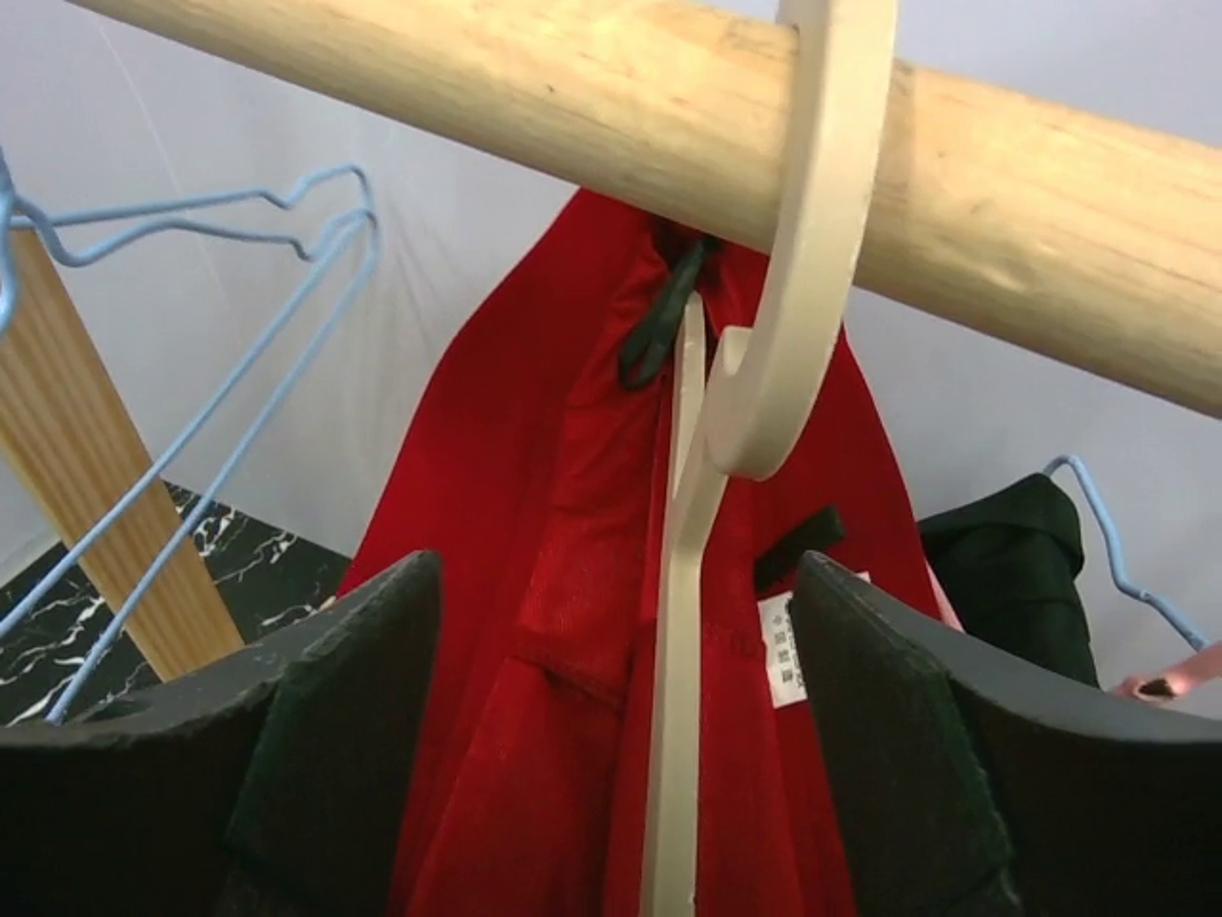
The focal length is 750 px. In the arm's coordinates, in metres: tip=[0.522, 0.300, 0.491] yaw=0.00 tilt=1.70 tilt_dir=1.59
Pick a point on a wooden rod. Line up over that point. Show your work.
Wooden rod: at (1051, 228)
Going straight down, the gripper lands at: (609, 564)
Error right in the image ≈ 0.038 m
Error up in the image ≈ -0.021 m, ignoring height (the point only appears above the landing spot because of the viewpoint)
Image right, in the arm's axes = (cos(yaw), sin(yaw)) = (cos(0.00), sin(0.00)) = (1.000, 0.000)
Image up, in the arm's axes = (-sin(yaw), cos(yaw)) = (0.000, 1.000)
Move = error right * image right + error up * image up = 0.038 * (1.000, 0.000) + (-0.021) * (0.000, 1.000) = (0.038, -0.021) m
New position = tip + move = (0.522, 0.300) + (0.038, -0.021) = (0.560, 0.279) m
Length of the move = sqrt(0.038^2 + (-0.021)^2) = 0.043 m
Lined up before the move (within 0.02 m)? 0.043 >= 0.02, so no
